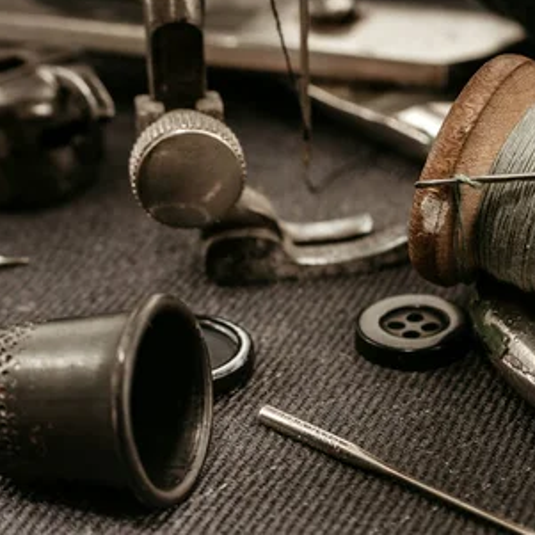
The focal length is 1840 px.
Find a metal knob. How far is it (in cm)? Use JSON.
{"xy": [187, 169], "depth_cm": 18.3}
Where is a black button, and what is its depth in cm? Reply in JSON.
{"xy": [413, 333], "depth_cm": 18.9}
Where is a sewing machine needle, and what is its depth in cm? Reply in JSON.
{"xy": [304, 48], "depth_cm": 19.6}
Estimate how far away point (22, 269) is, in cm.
20.3
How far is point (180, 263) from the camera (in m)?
0.205
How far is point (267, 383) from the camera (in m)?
0.183
